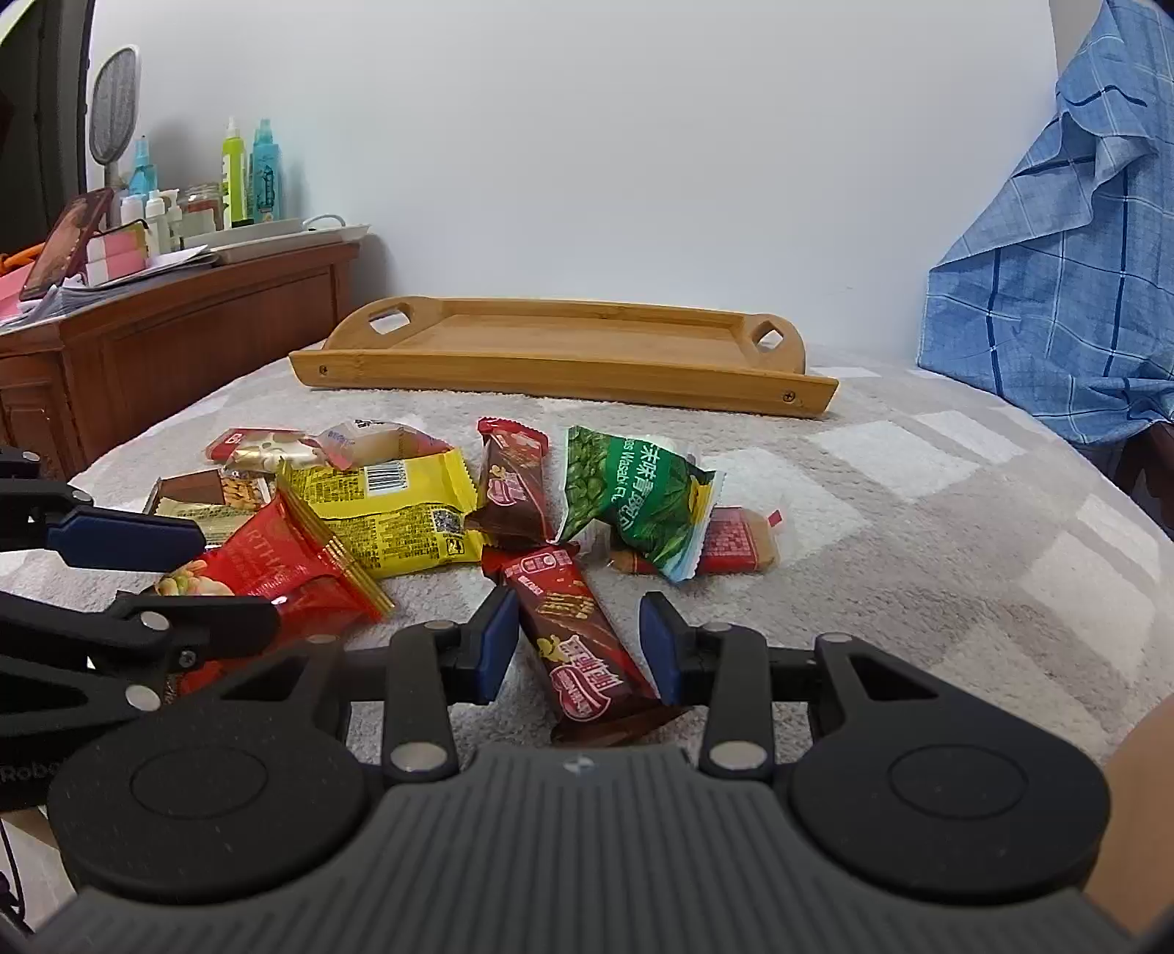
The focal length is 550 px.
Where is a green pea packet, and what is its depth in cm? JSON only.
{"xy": [633, 485], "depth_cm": 18.7}
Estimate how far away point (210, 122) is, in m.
0.695
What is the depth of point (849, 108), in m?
0.538
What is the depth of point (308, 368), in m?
0.363
